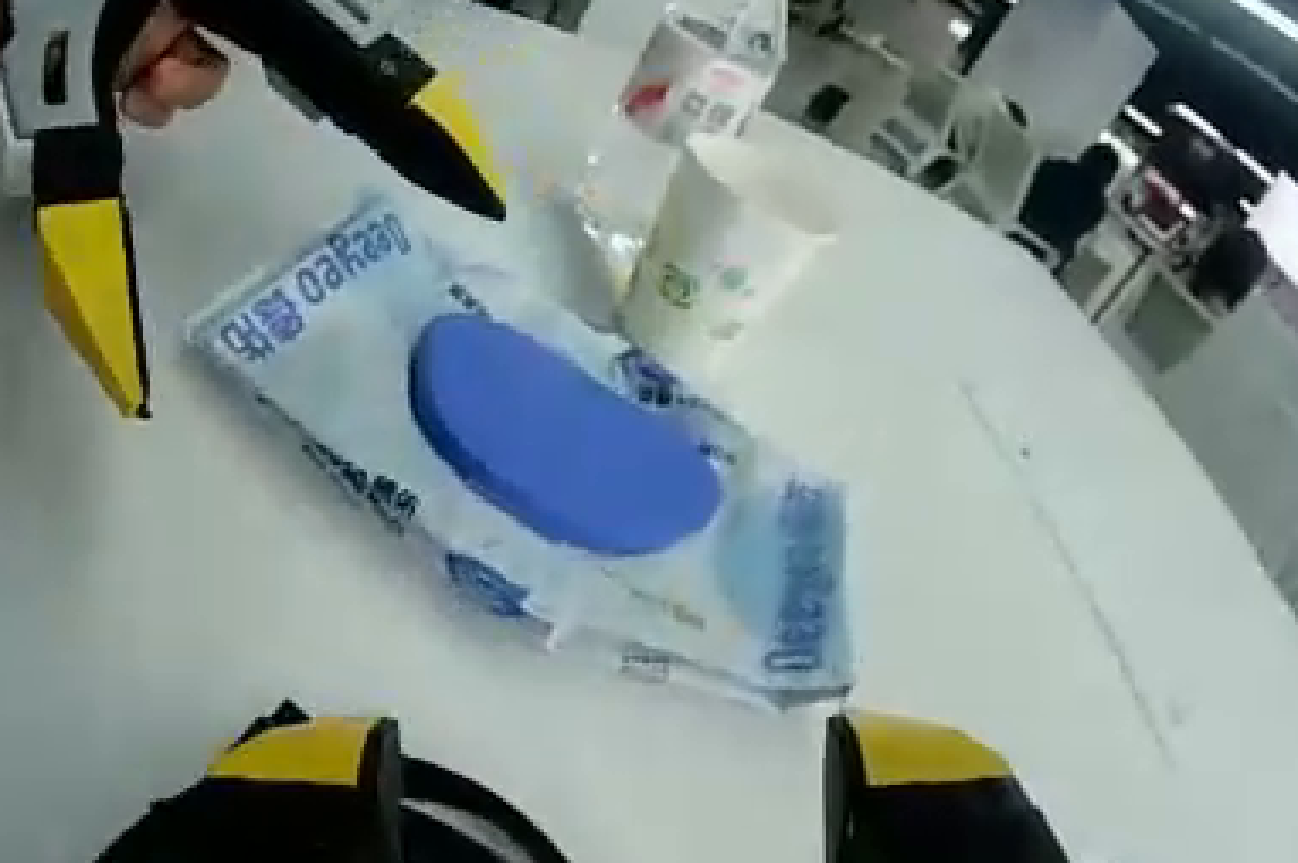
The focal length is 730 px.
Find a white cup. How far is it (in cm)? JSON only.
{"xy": [742, 222], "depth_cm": 24.9}
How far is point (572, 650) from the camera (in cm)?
18.4
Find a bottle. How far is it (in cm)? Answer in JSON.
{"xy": [711, 59], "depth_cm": 28.5}
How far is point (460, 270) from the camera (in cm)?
26.2
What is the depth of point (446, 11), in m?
0.549
